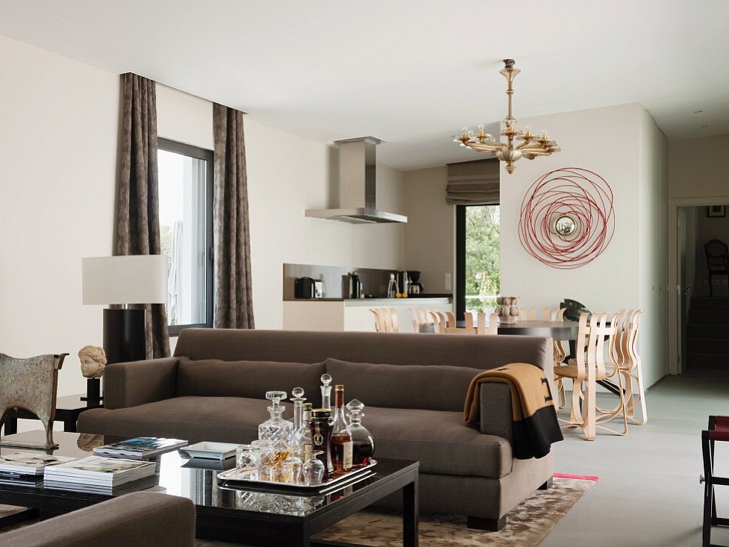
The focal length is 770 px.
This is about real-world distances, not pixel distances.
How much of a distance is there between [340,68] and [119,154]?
6.13 feet

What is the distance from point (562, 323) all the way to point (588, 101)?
2.43 m

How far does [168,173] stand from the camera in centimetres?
678

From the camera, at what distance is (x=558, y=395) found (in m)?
6.71

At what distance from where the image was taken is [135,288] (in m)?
4.45

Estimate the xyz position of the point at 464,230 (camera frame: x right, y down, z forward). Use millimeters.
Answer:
(1385, -589, 10673)

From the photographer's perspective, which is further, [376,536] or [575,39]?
[575,39]

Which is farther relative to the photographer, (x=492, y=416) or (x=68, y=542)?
(x=492, y=416)

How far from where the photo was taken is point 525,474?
3.56 meters

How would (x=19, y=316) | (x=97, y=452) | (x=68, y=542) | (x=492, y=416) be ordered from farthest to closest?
(x=19, y=316) → (x=492, y=416) → (x=97, y=452) → (x=68, y=542)

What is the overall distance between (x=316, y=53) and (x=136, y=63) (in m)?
1.38

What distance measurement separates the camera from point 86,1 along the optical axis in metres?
4.63

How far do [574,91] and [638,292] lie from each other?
6.74 feet

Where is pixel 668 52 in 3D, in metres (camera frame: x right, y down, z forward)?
(2.32, -1.69, 5.90)

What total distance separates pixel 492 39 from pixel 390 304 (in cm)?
410

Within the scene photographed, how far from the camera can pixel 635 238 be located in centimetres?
749

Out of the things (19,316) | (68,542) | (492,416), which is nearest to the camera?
(68,542)

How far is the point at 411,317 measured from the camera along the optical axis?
9.44 meters

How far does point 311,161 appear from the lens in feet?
28.7

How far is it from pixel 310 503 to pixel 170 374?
2.55m

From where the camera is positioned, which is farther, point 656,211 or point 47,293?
point 656,211

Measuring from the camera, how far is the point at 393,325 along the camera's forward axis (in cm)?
659

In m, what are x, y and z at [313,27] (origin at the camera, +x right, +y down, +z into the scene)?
(-0.35, -1.66, 5.20)
